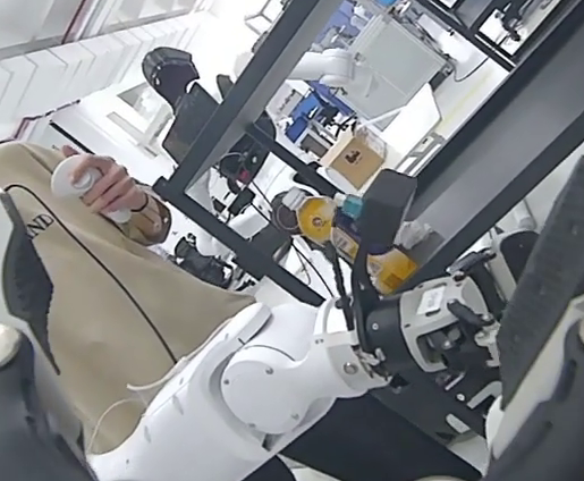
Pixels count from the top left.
Which of these is closer to the viewer: the spot at pixel (243, 112) or the spot at pixel (411, 188)?
=> the spot at pixel (411, 188)
What is the depth value of the spot at pixel (243, 102)?
=> 65.1 centimetres
What's the distance from my viewpoint to the spot at pixel (539, 402)?
=> 7.6 centimetres
how far apart the spot at pixel (395, 307) and the spot at pixel (539, 402)
=> 36.1 centimetres
Is it the case that the spot at pixel (458, 153) lies farther from the camera than the spot at pixel (395, 307)?
=> yes
